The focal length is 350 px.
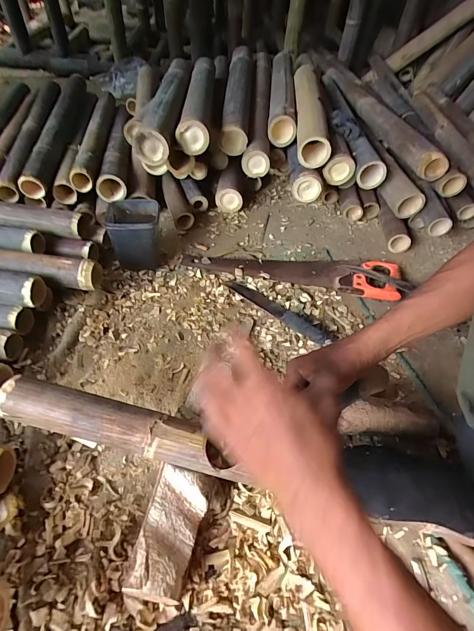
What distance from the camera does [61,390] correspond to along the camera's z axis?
1.522ft

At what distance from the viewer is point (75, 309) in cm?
70.2

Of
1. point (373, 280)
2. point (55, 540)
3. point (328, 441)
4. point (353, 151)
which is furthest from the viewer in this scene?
point (353, 151)

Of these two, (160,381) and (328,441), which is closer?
(328,441)

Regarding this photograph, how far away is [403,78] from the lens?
61.94 inches

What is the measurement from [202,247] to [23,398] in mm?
525

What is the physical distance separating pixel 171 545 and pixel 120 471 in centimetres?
14.2

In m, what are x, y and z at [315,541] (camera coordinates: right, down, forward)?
(0.055, 0.159, 0.245)

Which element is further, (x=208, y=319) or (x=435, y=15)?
(x=435, y=15)

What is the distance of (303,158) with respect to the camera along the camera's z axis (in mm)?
811

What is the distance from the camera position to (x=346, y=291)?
0.774 metres

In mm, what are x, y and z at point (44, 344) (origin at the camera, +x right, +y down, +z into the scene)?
(-359, 54, 647)

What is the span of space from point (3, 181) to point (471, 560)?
3.653 ft

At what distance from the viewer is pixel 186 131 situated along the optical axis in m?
0.758

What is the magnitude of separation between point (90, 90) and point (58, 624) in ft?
4.713

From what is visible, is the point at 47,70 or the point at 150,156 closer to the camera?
the point at 150,156

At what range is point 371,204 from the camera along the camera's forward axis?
3.112ft

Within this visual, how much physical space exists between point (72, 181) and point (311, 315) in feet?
2.083

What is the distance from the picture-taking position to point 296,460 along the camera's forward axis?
0.266 m

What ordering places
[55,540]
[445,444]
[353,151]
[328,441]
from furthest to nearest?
[353,151]
[445,444]
[55,540]
[328,441]

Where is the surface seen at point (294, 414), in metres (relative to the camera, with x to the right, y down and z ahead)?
(0.048, 0.082, 0.290)

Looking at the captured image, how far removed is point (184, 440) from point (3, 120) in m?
1.095

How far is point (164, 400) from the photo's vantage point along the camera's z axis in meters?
0.594
